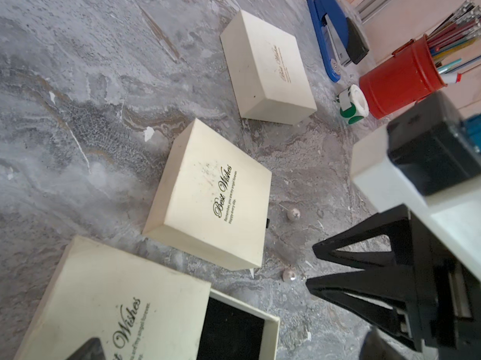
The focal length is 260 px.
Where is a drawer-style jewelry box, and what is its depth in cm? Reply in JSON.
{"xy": [109, 278], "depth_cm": 12.3}
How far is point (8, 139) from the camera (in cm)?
14.2
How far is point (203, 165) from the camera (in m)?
0.176
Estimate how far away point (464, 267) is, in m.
0.139
